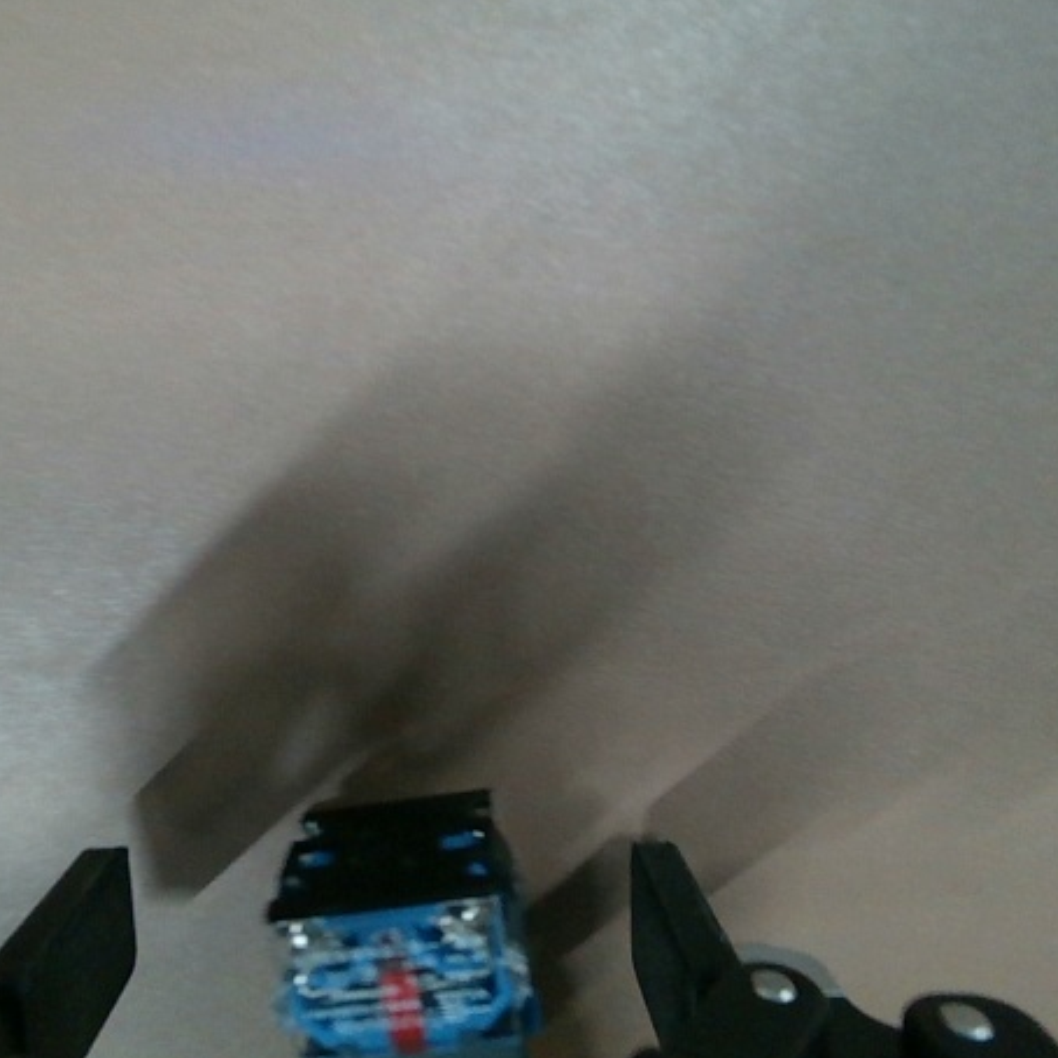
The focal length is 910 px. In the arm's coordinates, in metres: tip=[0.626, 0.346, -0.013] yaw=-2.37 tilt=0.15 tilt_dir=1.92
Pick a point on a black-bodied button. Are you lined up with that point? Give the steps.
Black-bodied button: at (392, 956)
Spot straight below the gripper: (381, 865)
Gap right in the picture: about 0.006 m
Gap up in the picture: about 0.012 m (measured parallel to the ground, though from here the point appears below the landing spot)
Picture right, in the arm's axes = (cos(yaw), sin(yaw)) = (cos(-2.37), sin(-2.37)) = (-0.717, -0.697)
Picture up, in the arm's axes = (-sin(yaw), cos(yaw)) = (0.697, -0.717)
Move = gap right * picture right + gap up * picture up = 0.006 * (-0.717, -0.697) + 0.012 * (0.697, -0.717) = (0.004, -0.013) m
New position = tip + move = (0.626, 0.346) + (0.004, -0.013) = (0.630, 0.333) m
Distance to move = sqrt(0.004^2 + (-0.013)^2) = 0.014 m
Lined up (within 0.02 m)? 0.014 < 0.02, so yes
